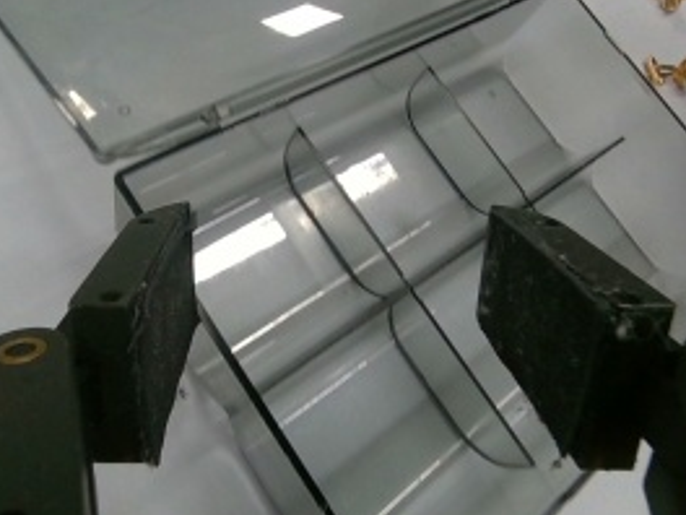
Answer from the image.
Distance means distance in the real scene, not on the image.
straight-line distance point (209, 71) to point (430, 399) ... 0.136 meters
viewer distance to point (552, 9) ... 0.221 meters
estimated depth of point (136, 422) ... 0.072 meters
